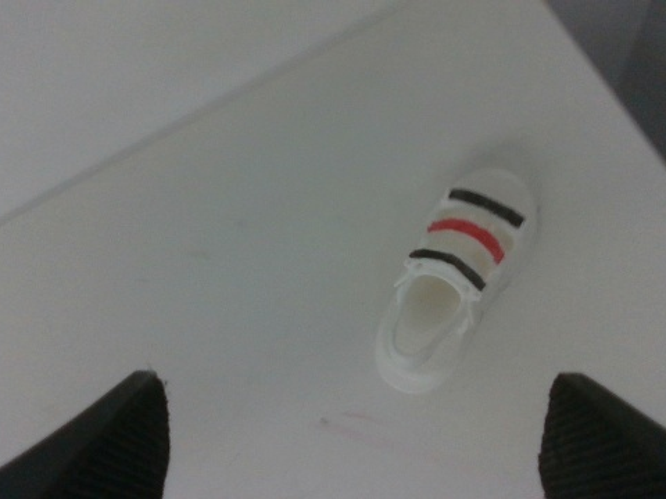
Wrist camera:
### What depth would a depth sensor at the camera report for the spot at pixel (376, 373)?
Roughly 14.1 in from the viewpoint.

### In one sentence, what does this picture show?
A small shoe with bands across its top rests on a light surface, seen from above between two dark gripper fingers.

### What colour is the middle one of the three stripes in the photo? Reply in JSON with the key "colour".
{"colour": "red"}

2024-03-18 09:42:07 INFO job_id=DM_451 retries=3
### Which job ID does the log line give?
DM_451

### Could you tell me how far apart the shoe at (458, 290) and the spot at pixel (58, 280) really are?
I get 11.0 in.

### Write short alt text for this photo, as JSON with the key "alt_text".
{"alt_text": "A single striped shoe lying on a pale, plain surface, with dark gripper tips at the lower corners"}

